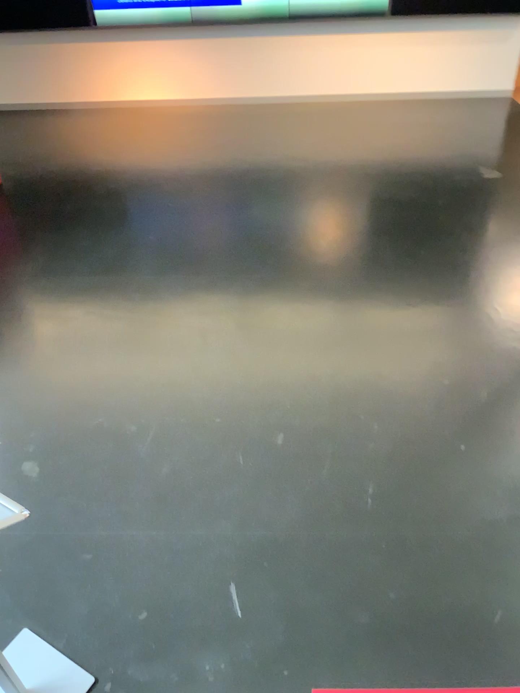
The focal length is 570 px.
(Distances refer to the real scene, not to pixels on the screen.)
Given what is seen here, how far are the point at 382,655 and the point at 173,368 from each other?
170cm

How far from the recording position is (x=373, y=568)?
83.7 inches

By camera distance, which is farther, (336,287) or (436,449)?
(336,287)

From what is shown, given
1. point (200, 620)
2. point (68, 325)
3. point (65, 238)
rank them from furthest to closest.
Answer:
point (65, 238) → point (68, 325) → point (200, 620)

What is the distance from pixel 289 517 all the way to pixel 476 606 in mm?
738

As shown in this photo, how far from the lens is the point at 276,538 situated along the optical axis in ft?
7.32

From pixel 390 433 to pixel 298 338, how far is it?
82 centimetres

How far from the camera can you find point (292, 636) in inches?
76.4

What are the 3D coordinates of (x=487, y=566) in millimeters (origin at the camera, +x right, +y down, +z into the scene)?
(844, 838, 2123)

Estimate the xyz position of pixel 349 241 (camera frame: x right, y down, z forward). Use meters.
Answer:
(0.65, -0.70, 4.10)

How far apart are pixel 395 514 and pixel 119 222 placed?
10.5 feet

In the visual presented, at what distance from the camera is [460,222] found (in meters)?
4.32

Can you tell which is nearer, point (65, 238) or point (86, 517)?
point (86, 517)

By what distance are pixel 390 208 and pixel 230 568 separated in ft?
10.6

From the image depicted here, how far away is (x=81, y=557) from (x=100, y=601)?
202 mm

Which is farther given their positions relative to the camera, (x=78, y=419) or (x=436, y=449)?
(x=78, y=419)

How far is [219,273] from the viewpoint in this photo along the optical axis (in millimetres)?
3814

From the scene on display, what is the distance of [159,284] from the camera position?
147 inches

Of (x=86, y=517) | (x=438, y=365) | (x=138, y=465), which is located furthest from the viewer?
(x=438, y=365)

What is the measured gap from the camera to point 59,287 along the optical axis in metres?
3.74

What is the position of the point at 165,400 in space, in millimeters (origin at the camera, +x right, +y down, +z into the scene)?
(-466, 306, 2859)

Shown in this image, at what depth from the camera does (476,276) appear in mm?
3691

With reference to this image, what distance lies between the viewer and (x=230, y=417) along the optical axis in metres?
2.76
